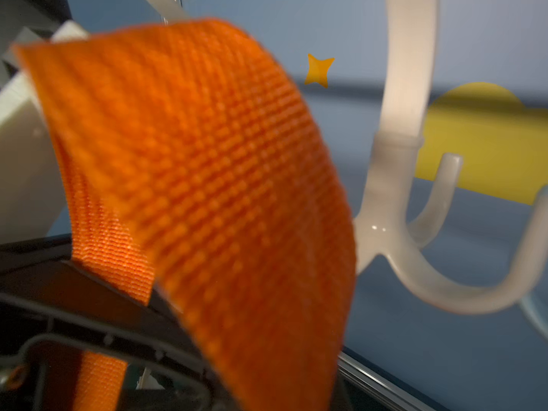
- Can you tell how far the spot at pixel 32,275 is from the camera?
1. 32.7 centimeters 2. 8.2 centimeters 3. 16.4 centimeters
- 2
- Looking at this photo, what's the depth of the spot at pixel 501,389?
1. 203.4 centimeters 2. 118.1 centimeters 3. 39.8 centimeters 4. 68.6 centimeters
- 3
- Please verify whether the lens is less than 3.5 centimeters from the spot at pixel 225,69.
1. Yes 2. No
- 2
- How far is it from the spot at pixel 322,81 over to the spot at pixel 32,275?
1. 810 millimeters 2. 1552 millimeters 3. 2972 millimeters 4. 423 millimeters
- 4
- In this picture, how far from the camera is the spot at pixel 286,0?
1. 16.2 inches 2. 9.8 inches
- 1
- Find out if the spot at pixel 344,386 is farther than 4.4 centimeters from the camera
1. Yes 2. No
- 1
